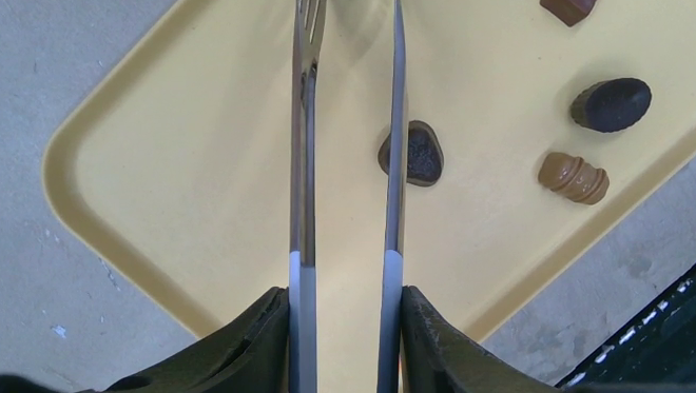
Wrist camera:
* **pixel (285, 292) range from camera (cm):** 13.3
* **true distance pixel (3, 149) to pixel (18, 266) (cm):** 5.8
* **camera depth of pixel (18, 266) (cm):** 23.3
* **pixel (652, 371) observed depth (cm):** 25.5
